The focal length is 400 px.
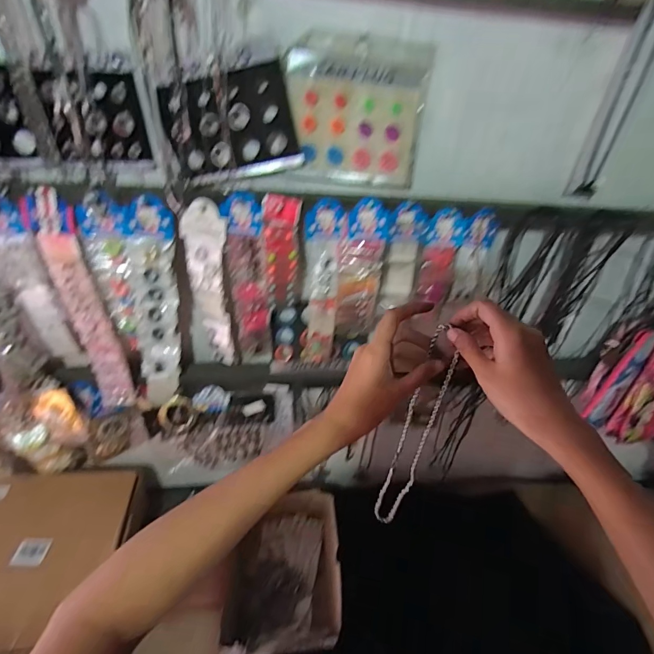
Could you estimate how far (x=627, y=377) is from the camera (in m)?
0.575

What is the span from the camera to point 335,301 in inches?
20.73

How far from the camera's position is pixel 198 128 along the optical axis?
43.9 cm

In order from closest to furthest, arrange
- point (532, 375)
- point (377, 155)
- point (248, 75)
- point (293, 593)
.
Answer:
1. point (532, 375)
2. point (248, 75)
3. point (377, 155)
4. point (293, 593)

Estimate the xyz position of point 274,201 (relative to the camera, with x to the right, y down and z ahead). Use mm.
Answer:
(-55, -135, 445)

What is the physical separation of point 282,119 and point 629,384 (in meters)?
0.613

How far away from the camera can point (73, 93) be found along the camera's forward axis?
0.401m

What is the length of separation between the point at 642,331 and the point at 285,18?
0.605 metres

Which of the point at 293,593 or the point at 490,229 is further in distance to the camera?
the point at 293,593

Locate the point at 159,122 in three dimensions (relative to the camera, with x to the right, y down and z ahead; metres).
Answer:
(-0.173, -0.212, 0.437)

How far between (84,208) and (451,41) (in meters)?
0.421

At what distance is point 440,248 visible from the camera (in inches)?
19.29

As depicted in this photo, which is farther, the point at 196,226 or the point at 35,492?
the point at 35,492

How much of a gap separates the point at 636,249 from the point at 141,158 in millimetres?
687

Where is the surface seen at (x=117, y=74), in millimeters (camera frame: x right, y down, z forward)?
(-205, -248, 419)

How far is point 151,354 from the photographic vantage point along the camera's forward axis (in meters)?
0.558

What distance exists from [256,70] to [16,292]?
0.372m

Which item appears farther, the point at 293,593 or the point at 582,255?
the point at 293,593

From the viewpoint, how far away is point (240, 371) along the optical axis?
60.6 cm

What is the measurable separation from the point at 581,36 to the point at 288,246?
384 millimetres

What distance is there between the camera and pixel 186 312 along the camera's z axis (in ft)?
1.942

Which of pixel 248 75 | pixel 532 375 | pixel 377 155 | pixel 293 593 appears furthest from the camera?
pixel 293 593

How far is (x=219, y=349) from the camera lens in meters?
0.592
